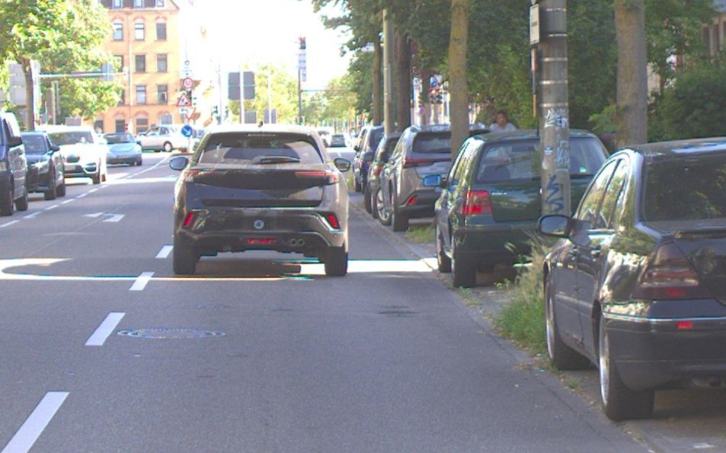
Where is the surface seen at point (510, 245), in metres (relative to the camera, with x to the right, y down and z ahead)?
(1.33, 0.17, 23.69)

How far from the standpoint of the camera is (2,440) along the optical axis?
12.4 meters

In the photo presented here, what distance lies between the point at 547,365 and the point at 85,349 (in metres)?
3.13

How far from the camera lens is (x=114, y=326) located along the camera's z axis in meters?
19.2

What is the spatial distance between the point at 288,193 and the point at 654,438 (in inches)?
505

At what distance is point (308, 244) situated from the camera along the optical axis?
25.8m

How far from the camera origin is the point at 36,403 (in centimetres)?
1407

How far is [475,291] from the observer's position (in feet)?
78.1

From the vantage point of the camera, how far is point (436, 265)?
2781cm

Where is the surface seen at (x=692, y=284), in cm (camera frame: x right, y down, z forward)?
(155, 27, 1237)

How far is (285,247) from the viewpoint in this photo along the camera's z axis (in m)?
26.1

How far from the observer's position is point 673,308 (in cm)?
1253

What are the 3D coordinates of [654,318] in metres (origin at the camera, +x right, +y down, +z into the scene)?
(1.41, 0.44, 12.69)

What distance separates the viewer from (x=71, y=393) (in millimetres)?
14555
